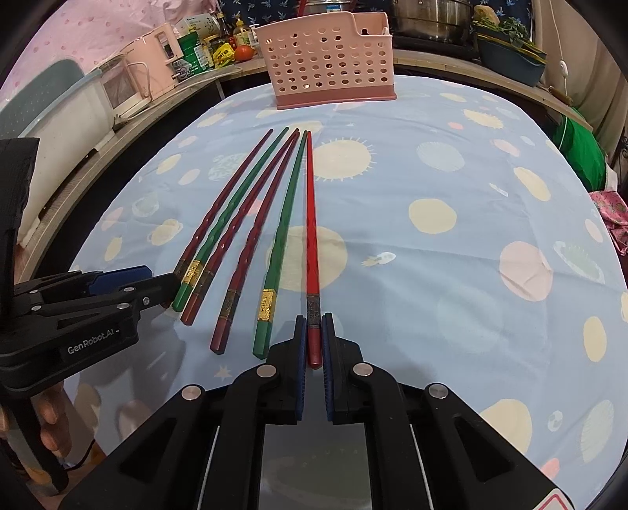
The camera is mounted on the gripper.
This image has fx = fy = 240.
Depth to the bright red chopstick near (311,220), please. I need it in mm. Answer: approximately 167 millimeters
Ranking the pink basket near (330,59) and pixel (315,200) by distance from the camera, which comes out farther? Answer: the pink basket near (330,59)
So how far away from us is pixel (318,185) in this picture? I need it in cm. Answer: approximately 19.0 centimeters
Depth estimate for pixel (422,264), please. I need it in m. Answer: approximately 0.135 meters
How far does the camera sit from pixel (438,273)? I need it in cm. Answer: approximately 13.0 centimeters
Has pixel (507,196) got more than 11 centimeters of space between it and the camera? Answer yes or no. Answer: yes
